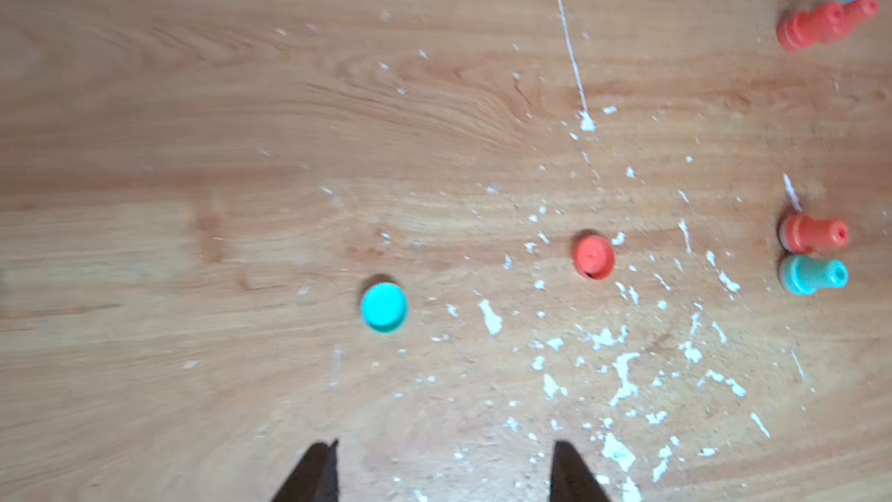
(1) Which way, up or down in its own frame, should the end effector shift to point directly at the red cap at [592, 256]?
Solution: down
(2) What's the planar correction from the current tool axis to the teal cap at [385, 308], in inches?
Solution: 1.2 inches left, 3.6 inches down
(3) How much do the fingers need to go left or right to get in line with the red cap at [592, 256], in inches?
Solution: 4.0 inches right
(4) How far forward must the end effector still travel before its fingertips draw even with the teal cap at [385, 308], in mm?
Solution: 155 millimeters
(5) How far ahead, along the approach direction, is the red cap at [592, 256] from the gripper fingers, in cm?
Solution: 20.1 centimeters
